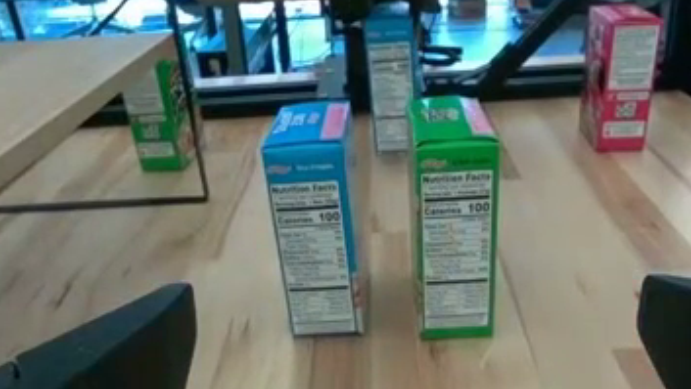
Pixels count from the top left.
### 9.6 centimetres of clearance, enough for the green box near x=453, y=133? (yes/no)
yes

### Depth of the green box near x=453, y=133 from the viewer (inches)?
13 inches

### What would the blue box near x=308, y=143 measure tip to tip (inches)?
6 inches

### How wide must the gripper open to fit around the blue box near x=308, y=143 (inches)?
2 inches

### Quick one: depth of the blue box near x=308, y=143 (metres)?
0.34 metres

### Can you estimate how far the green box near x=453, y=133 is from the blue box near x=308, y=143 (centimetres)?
8 centimetres

